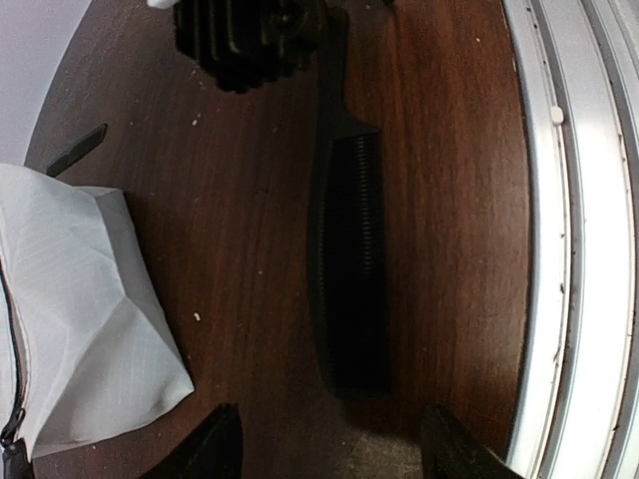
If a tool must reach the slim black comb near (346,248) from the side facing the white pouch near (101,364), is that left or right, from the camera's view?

Left.

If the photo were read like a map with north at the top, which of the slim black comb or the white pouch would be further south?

The white pouch.

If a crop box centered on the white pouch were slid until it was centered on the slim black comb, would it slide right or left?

Right.

